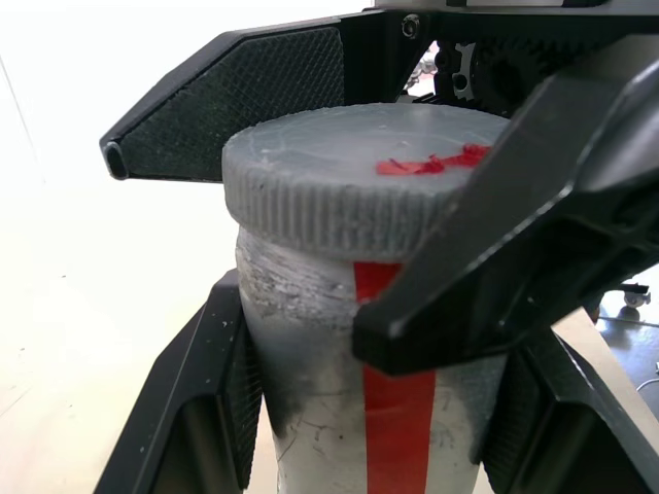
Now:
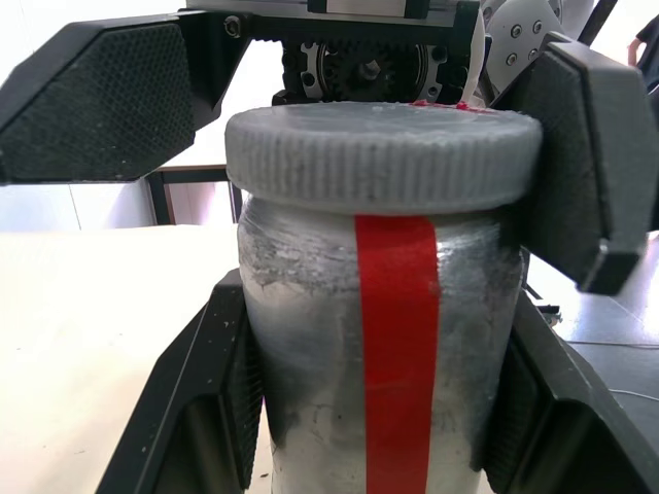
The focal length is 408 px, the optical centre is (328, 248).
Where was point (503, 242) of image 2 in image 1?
moved
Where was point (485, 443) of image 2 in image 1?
on the gripper
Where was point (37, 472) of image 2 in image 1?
hidden
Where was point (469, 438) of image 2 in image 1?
on the gripper
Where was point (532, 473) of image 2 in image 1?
on the gripper
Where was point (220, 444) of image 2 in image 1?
on the gripper
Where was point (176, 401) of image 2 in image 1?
on the gripper
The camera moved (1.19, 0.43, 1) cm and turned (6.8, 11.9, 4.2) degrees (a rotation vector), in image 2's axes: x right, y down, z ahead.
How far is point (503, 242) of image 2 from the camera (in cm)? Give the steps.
In image 1: it moved, so can't triangulate
Depth: about 5.8 cm
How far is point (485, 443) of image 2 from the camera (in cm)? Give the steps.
In image 1: it moves with the camera, so can't triangulate
Depth: about 6.9 cm
